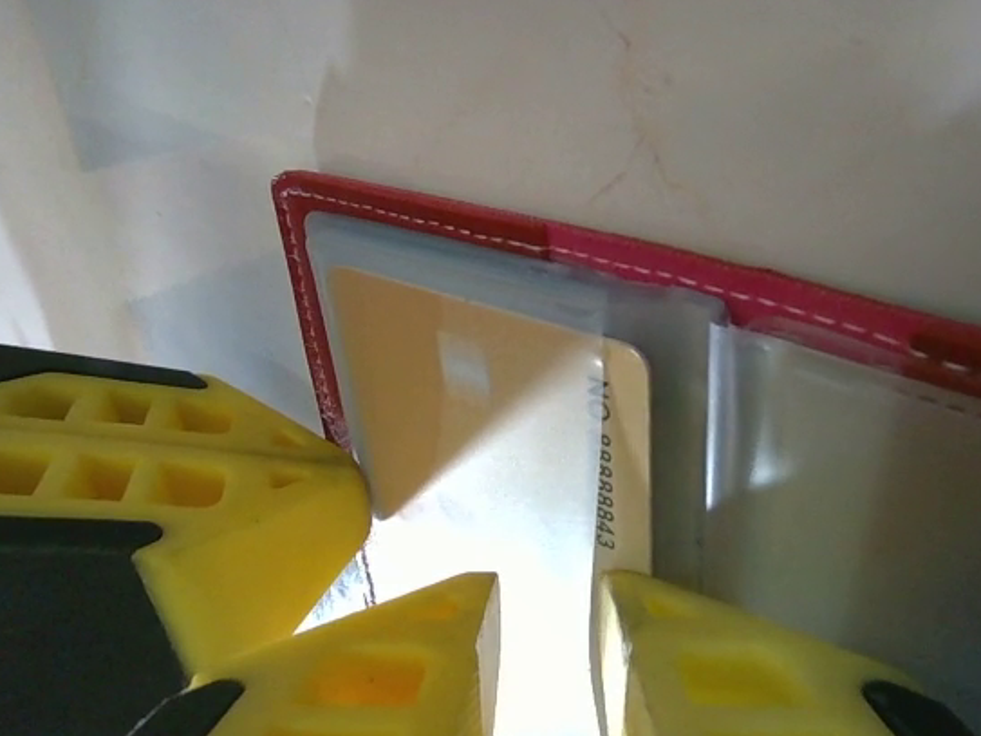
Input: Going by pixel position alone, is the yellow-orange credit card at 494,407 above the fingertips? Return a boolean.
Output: True.
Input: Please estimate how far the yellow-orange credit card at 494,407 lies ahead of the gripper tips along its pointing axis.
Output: 1.2 centimeters forward.
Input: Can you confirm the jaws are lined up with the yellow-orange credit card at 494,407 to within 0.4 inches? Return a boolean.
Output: False
